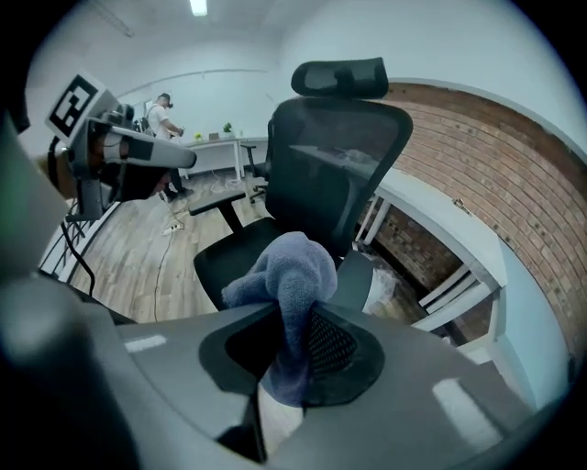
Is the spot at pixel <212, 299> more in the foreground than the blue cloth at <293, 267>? no
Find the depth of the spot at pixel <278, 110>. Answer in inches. 18.4 in
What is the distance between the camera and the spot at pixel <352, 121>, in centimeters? 34.5 cm
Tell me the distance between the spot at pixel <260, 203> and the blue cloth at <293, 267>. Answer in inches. 69.8 in
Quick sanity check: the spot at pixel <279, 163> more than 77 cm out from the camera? no
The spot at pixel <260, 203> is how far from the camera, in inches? 68.8 in
